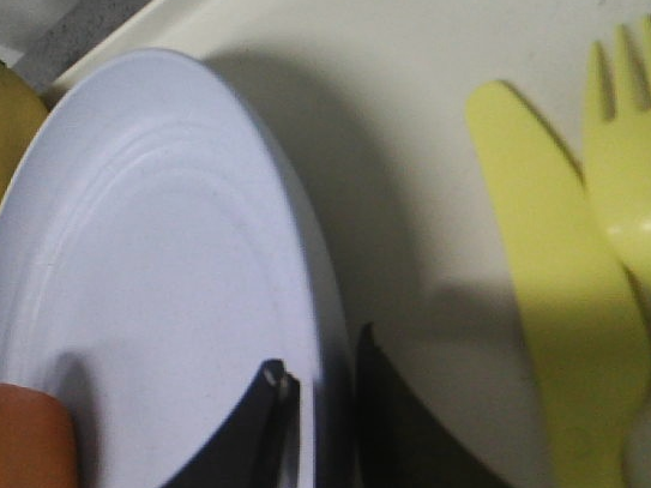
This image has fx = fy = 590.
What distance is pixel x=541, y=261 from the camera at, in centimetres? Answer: 11.8 cm.
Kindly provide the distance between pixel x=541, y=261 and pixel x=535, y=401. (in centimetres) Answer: About 2.7 cm, straight-line.
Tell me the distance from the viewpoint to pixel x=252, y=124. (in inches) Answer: About 5.3 in.
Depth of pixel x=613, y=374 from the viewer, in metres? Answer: It's roughly 0.106 m from the lens.
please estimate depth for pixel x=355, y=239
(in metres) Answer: It's roughly 0.153 m from the lens.
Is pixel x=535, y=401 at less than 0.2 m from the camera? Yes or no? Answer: Yes
